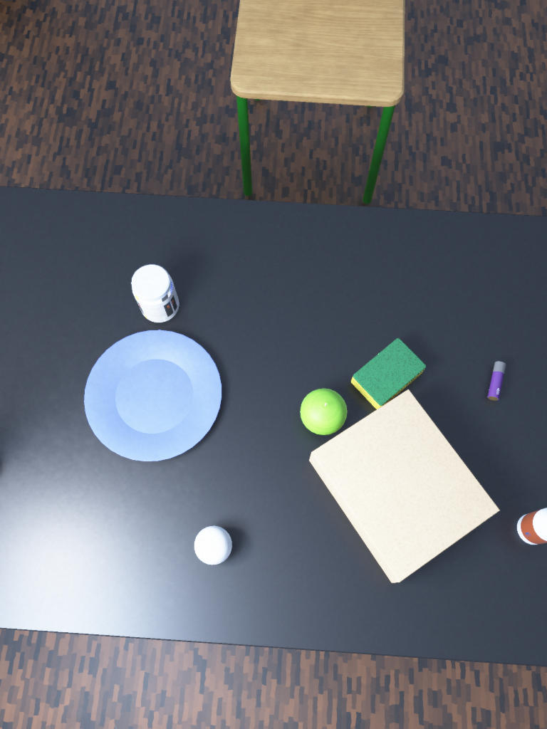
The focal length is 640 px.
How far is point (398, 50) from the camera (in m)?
1.65
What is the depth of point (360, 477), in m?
0.97
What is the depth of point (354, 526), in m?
1.00
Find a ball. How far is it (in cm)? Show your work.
Position in the image: (213, 544)
Edge pixels: (213, 526), (213, 564)
Size in the image = 564 - 526 = 38 px
Actual size ≈ 5.4 cm
Depth = focal length × actual size / size in the image = 640 × 5.4 / 38 = 90.9 cm
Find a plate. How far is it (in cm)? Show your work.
Position in the image: (152, 395)
Edge pixels: (85, 395), (221, 395)
Size in the image = 221 - 85 = 136 px
Actual size ≈ 22.6 cm
Depth = focal length × actual size / size in the image = 640 × 22.6 / 136 = 106.4 cm
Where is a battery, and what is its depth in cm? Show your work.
Position in the image: (496, 381)
Edge pixels: (493, 399), (500, 361)
Size in the image = √((500 - 493)² + (399 - 361)²) = 39 px
Actual size ≈ 6.8 cm
Depth = focal length × actual size / size in the image = 640 × 6.8 / 39 = 111.6 cm
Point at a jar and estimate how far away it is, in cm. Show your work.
Position in the image: (155, 293)
Edge pixels: (137, 300), (174, 285)
Size in the image = √((174 - 137)² + (300 - 285)²) = 40 px
Actual size ≈ 6.5 cm
Depth = focal length × actual size / size in the image = 640 × 6.5 / 40 = 104.0 cm
